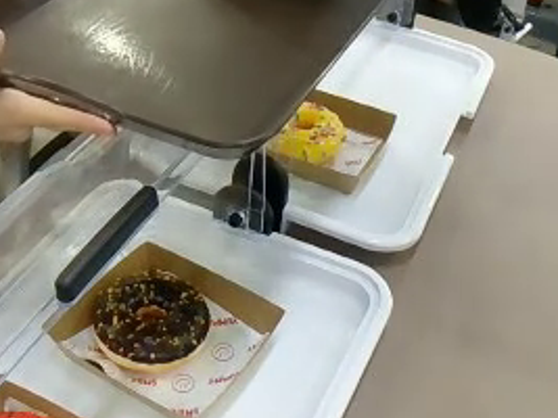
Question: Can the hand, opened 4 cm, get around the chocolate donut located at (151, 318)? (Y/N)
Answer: N

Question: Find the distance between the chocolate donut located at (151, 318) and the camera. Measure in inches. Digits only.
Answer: 22.9

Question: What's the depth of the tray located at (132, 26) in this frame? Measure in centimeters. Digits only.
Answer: 54.4

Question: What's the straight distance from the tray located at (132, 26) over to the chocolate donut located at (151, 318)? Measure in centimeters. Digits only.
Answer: 22.5

